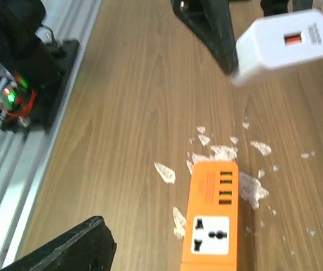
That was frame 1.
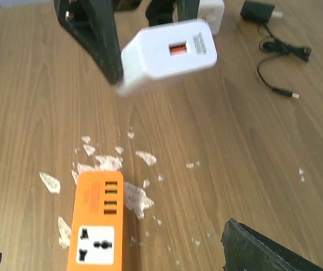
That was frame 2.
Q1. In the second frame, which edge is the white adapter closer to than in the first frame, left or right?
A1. left

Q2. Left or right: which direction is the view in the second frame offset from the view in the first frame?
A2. right

